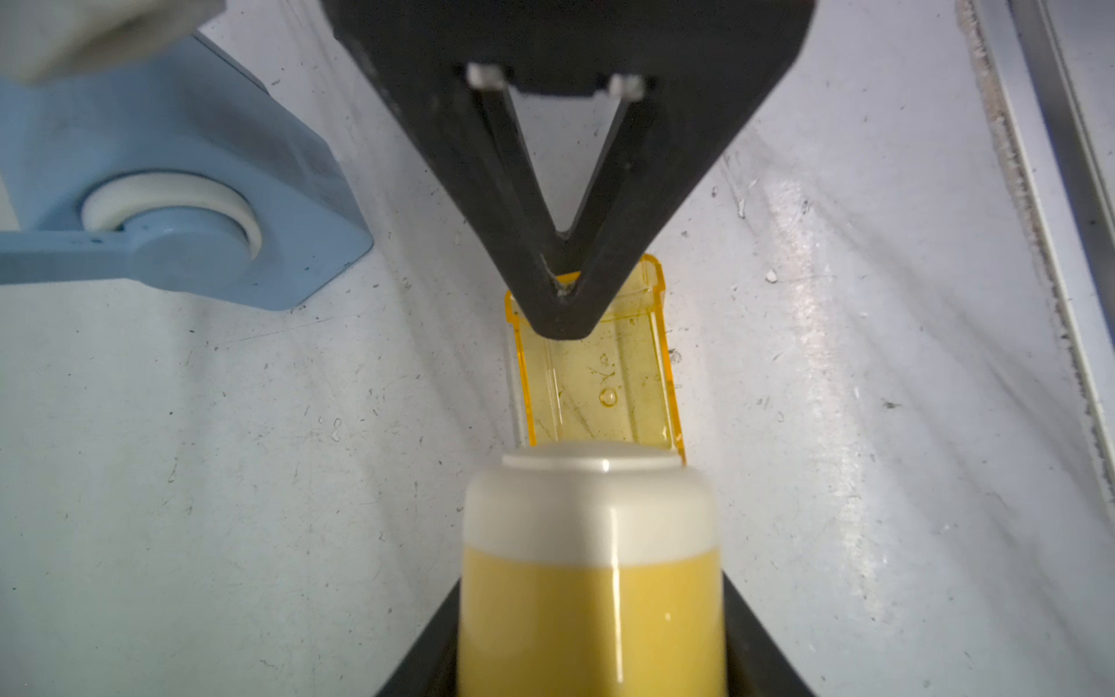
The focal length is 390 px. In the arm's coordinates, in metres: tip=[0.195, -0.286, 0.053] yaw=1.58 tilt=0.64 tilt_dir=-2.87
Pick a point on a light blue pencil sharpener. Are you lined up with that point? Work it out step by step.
Light blue pencil sharpener: pixel (172, 182)
Going straight down, the gripper lands at: (577, 572)
Gap right in the image ≈ -0.096 m
Gap up in the image ≈ 0.089 m
Image right, in the arm's axes = (cos(yaw), sin(yaw)) = (cos(1.58), sin(1.58)) = (-0.009, 1.000)
Image up, in the arm's axes = (-sin(yaw), cos(yaw)) = (-1.000, -0.009)
Move = gap right × image right + gap up × image up = -0.096 × (-0.009, 1.000) + 0.089 × (-1.000, -0.009) = (-0.088, -0.097) m
Target = tip + move = (0.195, -0.286) + (-0.088, -0.097) = (0.107, -0.383) m
Distance to move = √((-0.088)² + (-0.097)²) = 0.131 m
Lined up (within 0.02 m)? 0.131 ≥ 0.02, so no
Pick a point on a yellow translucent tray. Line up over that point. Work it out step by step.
Yellow translucent tray: pixel (598, 383)
Going straight down, the gripper lands at: (577, 572)
Gap right in the image ≈ -0.001 m
Gap up in the image ≈ 0.045 m
Image right, in the arm's axes = (cos(yaw), sin(yaw)) = (cos(1.58), sin(1.58)) = (-0.009, 1.000)
Image up, in the arm's axes = (-sin(yaw), cos(yaw)) = (-1.000, -0.009)
Move = gap right × image right + gap up × image up = -0.001 × (-0.009, 1.000) + 0.045 × (-1.000, -0.009) = (-0.045, -0.001) m
Target = tip + move = (0.195, -0.286) + (-0.045, -0.001) = (0.150, -0.287) m
Distance to move = √((-0.045)² + (-0.001)²) = 0.045 m
Lined up before the move (within 0.02 m)? 0.045 ≥ 0.02, so no
